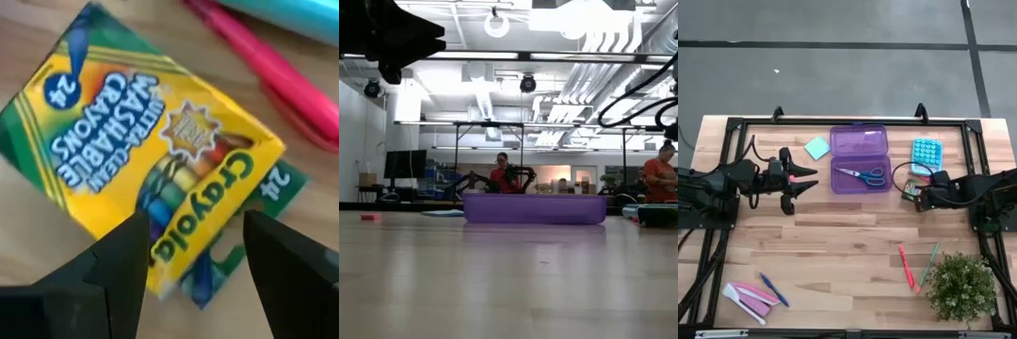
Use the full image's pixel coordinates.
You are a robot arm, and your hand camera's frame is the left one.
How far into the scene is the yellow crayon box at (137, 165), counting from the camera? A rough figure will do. 11 cm
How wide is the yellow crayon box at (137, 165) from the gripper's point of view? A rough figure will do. 9 cm
